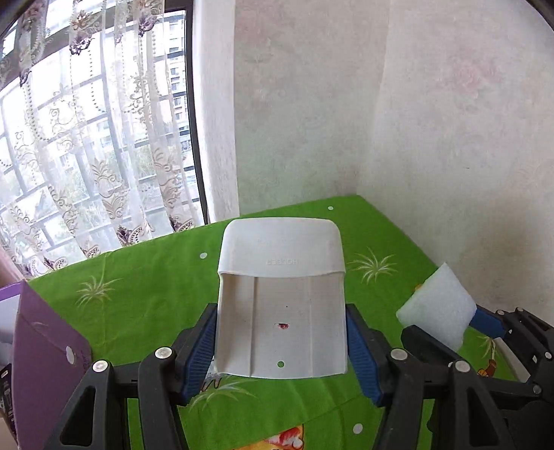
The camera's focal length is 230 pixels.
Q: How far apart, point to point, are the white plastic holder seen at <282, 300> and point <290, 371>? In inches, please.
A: Approx. 1.4 inches
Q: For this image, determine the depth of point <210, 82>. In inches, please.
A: Approx. 14.7 inches
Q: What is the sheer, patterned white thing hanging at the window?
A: It is a lace curtain.
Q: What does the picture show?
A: Black robotic grippers work over a table with a green patterned cover, with white objects between their fingers and a lace-curtained window behind.
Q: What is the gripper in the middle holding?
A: A white plastic container or holder
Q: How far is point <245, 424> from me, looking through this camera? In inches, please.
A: Approx. 5.5 inches
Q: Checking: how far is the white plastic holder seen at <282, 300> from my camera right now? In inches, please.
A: Approx. 4.2 inches
